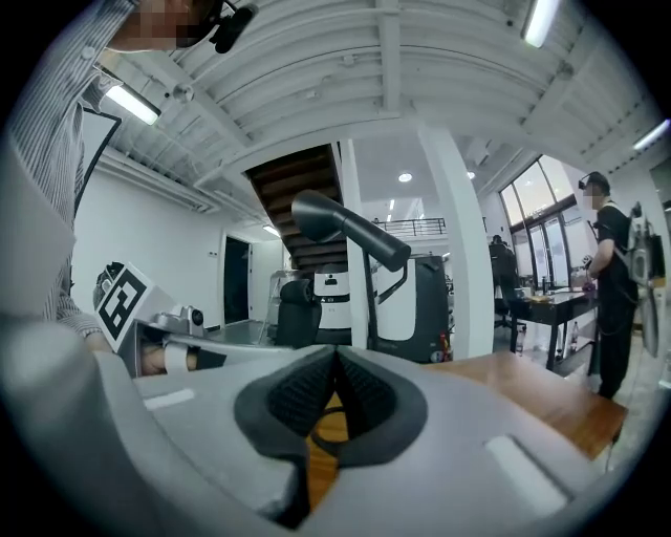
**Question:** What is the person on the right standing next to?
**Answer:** The person on the right is standing next to a black table.

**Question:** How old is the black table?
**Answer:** Can't tell from the photo.

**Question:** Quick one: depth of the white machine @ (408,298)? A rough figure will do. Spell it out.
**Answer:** one hundred thirty-nine centimetres

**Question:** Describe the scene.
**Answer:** A fisheye view shows a gripper's dark jaws over a wooden surface in a large white room with an exposed ceiling. One person is close by on the left, and another in dark clothes stands near a black table on the right. Behind them are a staircase, some grey and white equipment, and tall windows.

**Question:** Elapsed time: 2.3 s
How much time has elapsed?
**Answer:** 2.3 s

